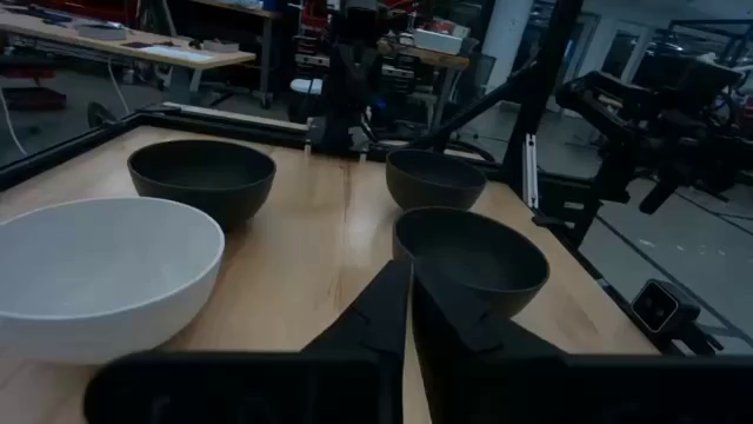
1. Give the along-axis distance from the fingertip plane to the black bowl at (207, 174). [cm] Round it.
38 centimeters
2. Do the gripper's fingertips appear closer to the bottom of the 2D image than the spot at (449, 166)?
yes
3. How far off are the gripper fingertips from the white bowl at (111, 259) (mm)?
302 millimeters
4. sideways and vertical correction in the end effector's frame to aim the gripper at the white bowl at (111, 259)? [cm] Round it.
left by 23 centimeters / down by 8 centimeters
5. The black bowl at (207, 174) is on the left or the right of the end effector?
left
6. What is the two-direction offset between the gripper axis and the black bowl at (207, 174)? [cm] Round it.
left by 23 centimeters / down by 6 centimeters
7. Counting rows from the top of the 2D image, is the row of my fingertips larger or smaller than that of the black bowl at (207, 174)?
larger
